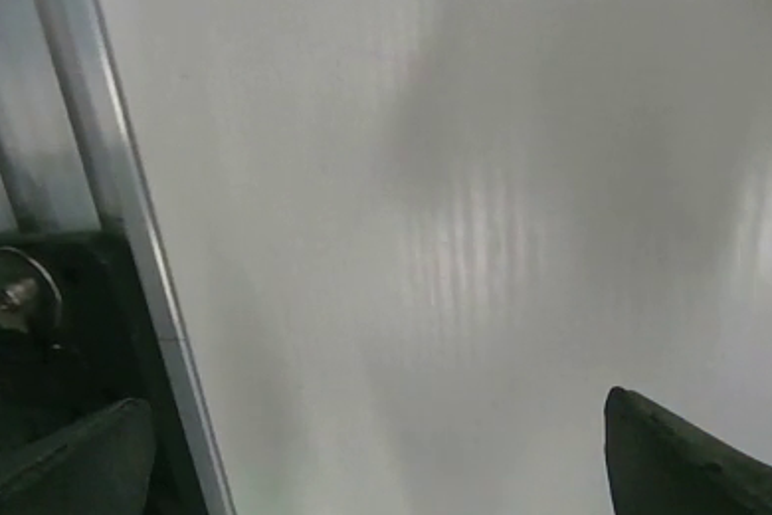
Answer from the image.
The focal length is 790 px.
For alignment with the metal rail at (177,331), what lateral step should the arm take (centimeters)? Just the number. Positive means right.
-6.1
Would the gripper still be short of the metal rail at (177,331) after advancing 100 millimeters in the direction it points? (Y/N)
N
